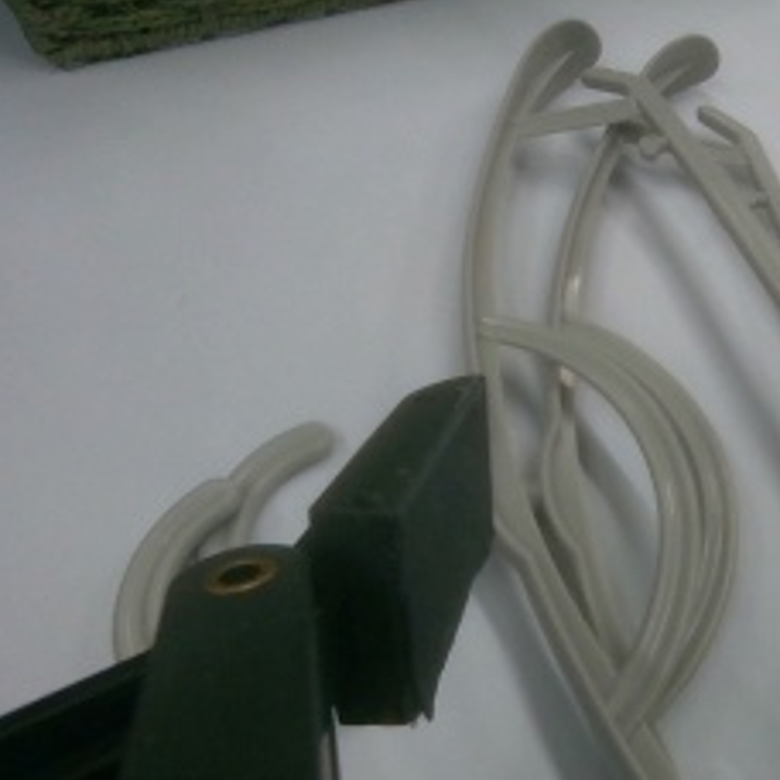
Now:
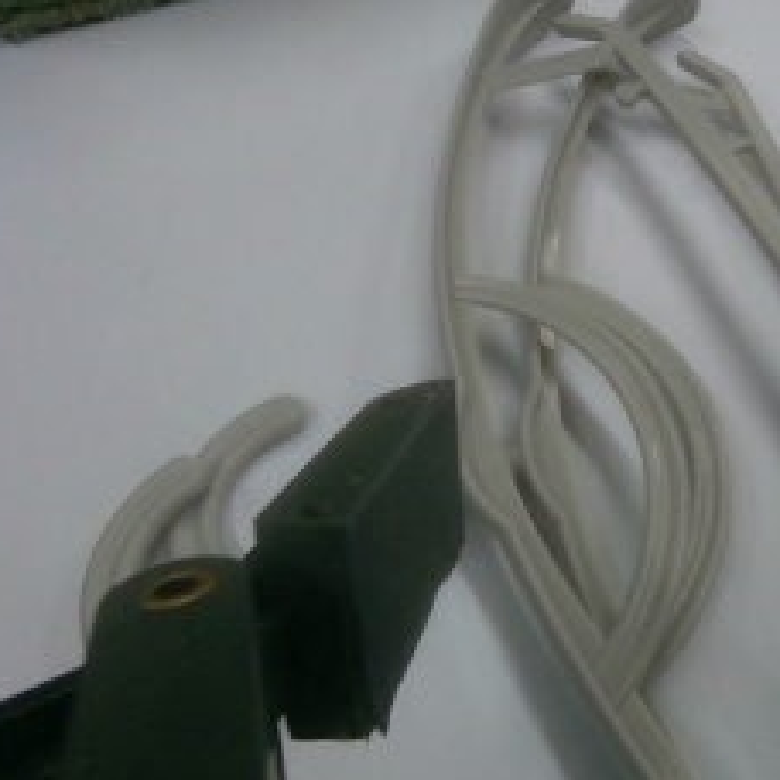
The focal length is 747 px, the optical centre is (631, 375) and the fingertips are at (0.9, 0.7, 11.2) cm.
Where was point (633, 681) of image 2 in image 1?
[643, 714]
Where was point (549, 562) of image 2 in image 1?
[565, 596]
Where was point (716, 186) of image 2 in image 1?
[730, 237]
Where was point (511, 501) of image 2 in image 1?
[531, 535]
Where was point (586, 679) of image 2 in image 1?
[600, 709]
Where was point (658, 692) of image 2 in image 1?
[665, 726]
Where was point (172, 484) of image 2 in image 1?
[205, 504]
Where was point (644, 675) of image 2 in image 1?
[653, 709]
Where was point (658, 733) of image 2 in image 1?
[665, 763]
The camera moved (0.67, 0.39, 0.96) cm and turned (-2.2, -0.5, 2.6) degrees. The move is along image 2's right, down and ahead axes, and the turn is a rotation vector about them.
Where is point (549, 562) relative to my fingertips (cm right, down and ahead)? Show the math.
In image 1: (565, 596)
Lens distortion: small
Without the rotation = (565, 596) rotated by (2.2, 0.5, -2.6) degrees = (582, 568)
Parallax in x = 582 - 549 = 33 px
Pixels from centre = 582 - 631 = -49 px
Depth = (focal length * move right - pixels from centre * move ahead) / parallax = (747 * 0.67 - (-49) * 0.96) / 33 = (500.49 - (-47.04)) / 33 = 547.53 / 33 = 16.6 cm
Right of the camera = (x - centre x) * depth / focal length = (549 - 631) * 16.6 / 747 = -1.8 cm
Down from the camera = (y - centre y) * depth / focal length = (562 - 375) * 16.6 / 747 = 4.2 cm
From the fingertips = (right, down, depth) - fingertips = (-1.8, 4.2, 16.6) - (0.9, 0.7, 11.2) = (-2.7, 3.5, 5.4) cm
Would closing now pinch that exact spot? no
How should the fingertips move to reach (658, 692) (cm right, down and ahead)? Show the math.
In image 1: (665, 726)
Lens distortion: small
Without the rotation = (665, 726) rotated by (2.2, 0.5, -2.6) degrees = (686, 690)
Parallax in x = 686 - 658 = 28 px
Pixels from centre = 686 - 631 = 55 px
Depth = (focal length * move right - pixels from centre * move ahead) / parallax = (747 * 0.67 - 55 * 0.96) / 28 = (500.49 - 52.8) / 28 = 447.69 / 28 = 16.0 cm
Right of the camera = (x - centre x) * depth / focal length = (658 - 631) * 16.0 / 747 = 0.6 cm
Down from the camera = (y - centre y) * depth / focal length = (692 - 375) * 16.0 / 747 = 6.8 cm
From the fingertips = (right, down, depth) - fingertips = (0.6, 6.8, 16.0) - (0.9, 0.7, 11.2) = (-0.3, 6.1, 4.8) cm
Would closing now pinch that exact spot? no
